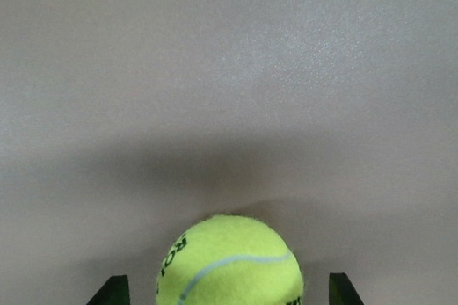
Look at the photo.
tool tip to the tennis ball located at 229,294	3.1 centimeters.
